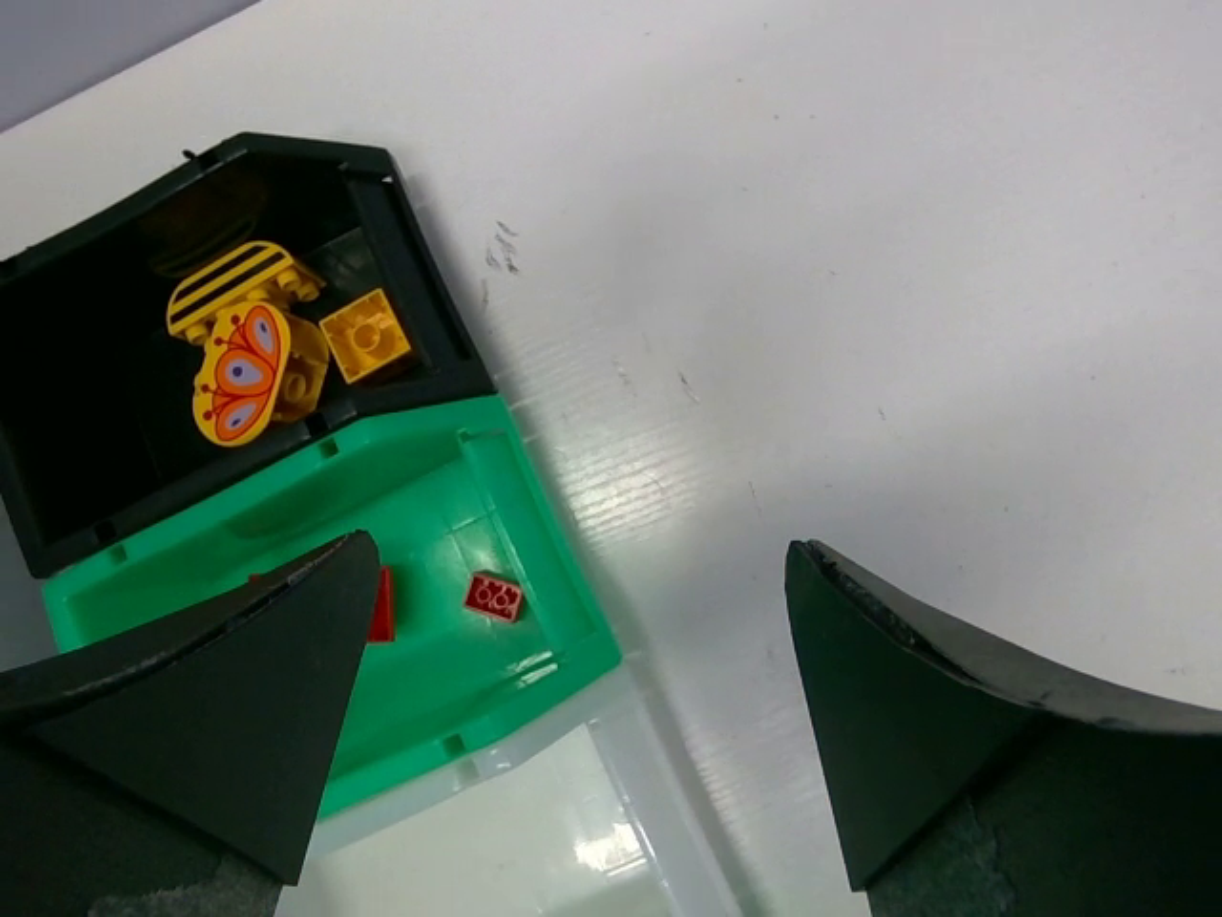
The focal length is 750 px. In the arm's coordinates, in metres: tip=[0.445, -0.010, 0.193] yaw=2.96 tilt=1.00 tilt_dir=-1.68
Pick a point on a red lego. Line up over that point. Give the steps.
Red lego: pixel (493, 597)
Where the gripper would land: (647, 549)
Error right in the image ≈ -0.065 m
Error up in the image ≈ -0.021 m
Image right, in the arm's axes = (cos(yaw), sin(yaw)) = (cos(2.96), sin(2.96)) = (-0.984, 0.181)
Image up, in the arm's axes = (-sin(yaw), cos(yaw)) = (-0.181, -0.984)
Move = error right × image right + error up × image up = -0.065 × (-0.984, 0.181) + (-0.021) × (-0.181, -0.984) = (0.068, 0.009) m
New position = tip + move = (0.445, -0.010) + (0.068, 0.009) = (0.513, -0.001) m
Length of the move = √(0.068² + 0.009²) = 0.069 m
Lined up before the move (within 0.02 m)? 0.069 ≥ 0.02, so no
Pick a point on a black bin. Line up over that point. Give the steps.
Black bin: pixel (104, 449)
Where the gripper would land: (647, 549)
Error right in the image ≈ -0.234 m
Error up in the image ≈ 0.041 m
Image right, in the arm's axes = (cos(yaw), sin(yaw)) = (cos(2.96), sin(2.96)) = (-0.984, 0.181)
Image up, in the arm's axes = (-sin(yaw), cos(yaw)) = (-0.181, -0.984)
Move = error right × image right + error up × image up = -0.234 × (-0.984, 0.181) + 0.041 × (-0.181, -0.984) = (0.223, -0.083) m
New position = tip + move = (0.445, -0.010) + (0.223, -0.083) = (0.668, -0.093) m
Length of the move = √(0.223² + (-0.083)²) = 0.238 m
Lined up before the move (within 0.02 m)? 0.238 ≥ 0.02, so no
